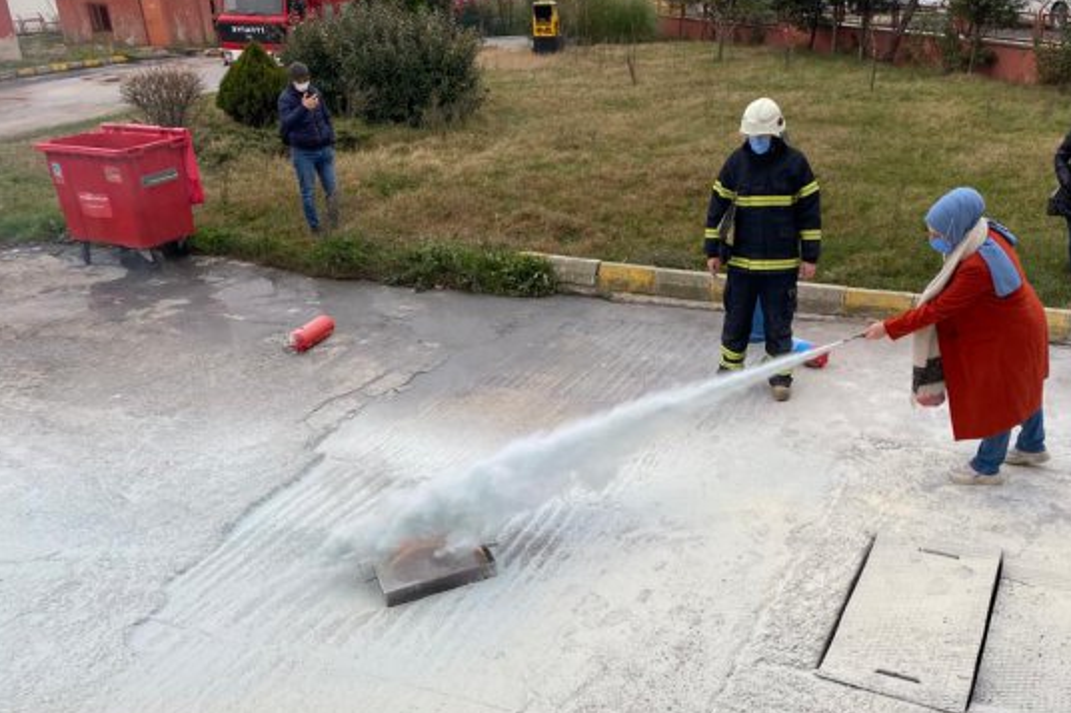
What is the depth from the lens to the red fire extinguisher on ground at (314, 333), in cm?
688.5
